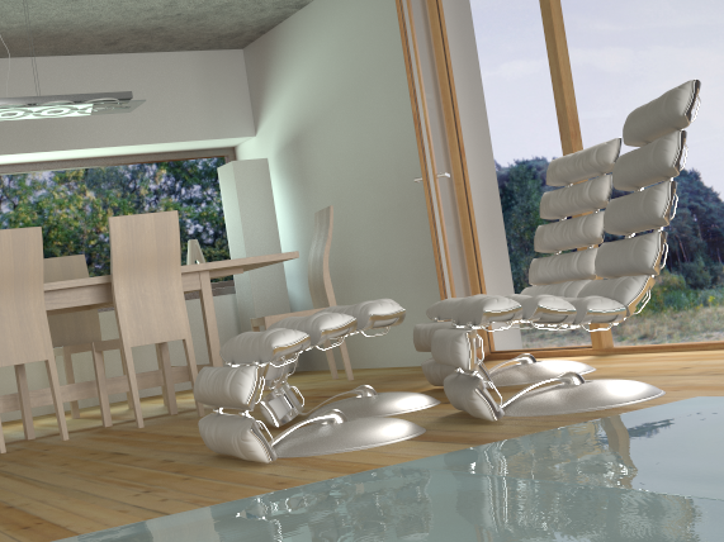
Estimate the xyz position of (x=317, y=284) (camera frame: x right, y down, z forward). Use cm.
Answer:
(-26, 8, 661)

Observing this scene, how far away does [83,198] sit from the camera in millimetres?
8135

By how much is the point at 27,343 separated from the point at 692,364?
2.92 m

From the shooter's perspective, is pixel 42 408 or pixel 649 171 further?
pixel 42 408

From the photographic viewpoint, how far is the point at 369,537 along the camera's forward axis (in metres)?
2.10

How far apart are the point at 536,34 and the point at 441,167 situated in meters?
15.3

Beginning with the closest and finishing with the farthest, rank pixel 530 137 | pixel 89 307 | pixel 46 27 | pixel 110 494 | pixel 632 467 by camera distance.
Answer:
pixel 632 467, pixel 110 494, pixel 89 307, pixel 46 27, pixel 530 137

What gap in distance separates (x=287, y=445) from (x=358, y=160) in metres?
3.94

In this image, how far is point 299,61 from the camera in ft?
25.3

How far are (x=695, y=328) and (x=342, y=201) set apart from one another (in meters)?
2.84

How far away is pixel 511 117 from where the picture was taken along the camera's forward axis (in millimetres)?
20402

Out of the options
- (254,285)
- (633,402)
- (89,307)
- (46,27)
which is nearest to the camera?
(633,402)

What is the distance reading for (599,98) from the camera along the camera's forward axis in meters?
5.56

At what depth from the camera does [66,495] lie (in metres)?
3.24

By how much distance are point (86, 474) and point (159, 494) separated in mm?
790

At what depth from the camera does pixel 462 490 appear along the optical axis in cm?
246

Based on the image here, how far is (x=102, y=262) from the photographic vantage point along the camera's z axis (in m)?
8.16

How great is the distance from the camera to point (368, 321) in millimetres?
3423

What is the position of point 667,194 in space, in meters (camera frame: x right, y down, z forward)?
(0.94, -0.23, 3.59)

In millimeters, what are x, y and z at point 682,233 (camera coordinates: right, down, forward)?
(1426, -164, 5212)

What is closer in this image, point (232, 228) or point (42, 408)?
point (42, 408)

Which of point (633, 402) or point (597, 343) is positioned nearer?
point (633, 402)

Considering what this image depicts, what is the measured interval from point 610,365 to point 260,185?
11.6 ft
